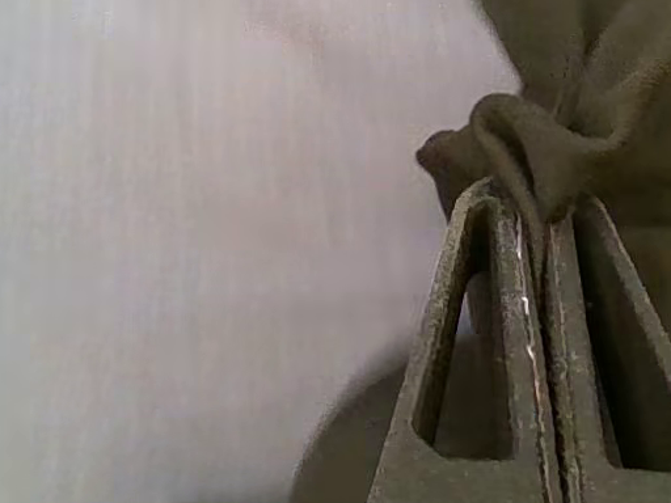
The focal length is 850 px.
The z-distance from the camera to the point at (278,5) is 25.6 centimeters.
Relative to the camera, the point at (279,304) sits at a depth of 22.2 centimeters.
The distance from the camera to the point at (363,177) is 23.0 centimeters.
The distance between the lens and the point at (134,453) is 21.7 centimeters.
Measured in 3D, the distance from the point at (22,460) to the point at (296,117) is 11.2 centimeters.
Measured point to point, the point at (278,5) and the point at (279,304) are 9.3 centimeters apart.
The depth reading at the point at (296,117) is 24.0 centimeters.
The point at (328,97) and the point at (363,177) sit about 2.8 centimeters from each other.
